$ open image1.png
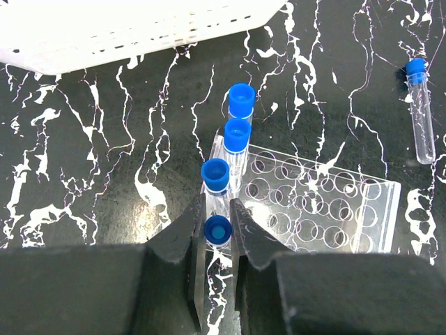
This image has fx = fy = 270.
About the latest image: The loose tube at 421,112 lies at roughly 23.1 centimetres from the camera.
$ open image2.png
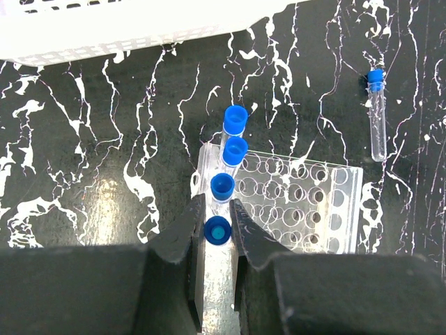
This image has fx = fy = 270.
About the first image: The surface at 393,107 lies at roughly 23.1 centimetres from the camera.
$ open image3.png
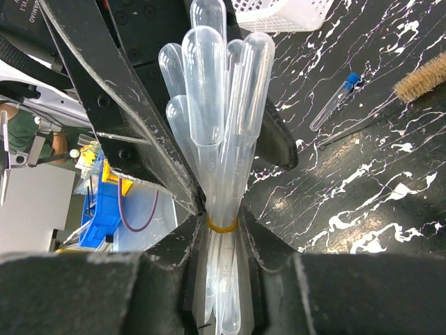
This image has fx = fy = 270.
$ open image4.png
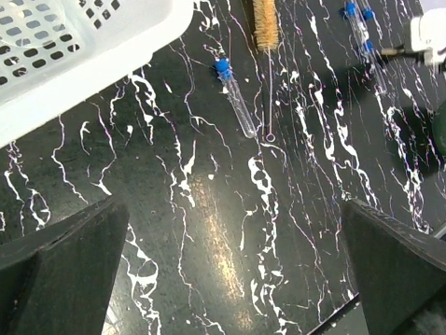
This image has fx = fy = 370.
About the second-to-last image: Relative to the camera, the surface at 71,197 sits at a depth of 261.9 centimetres.
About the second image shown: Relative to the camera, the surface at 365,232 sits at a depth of 26.0 centimetres.
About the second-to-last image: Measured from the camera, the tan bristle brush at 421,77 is 27.3 centimetres away.
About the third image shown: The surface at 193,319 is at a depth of 6.5 centimetres.
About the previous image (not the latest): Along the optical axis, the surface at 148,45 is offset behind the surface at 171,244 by 6.0 centimetres.
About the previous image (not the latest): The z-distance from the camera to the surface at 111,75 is 11.1 centimetres.
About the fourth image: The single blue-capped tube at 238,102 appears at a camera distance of 39.7 centimetres.
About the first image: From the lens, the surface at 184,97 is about 22.0 centimetres away.
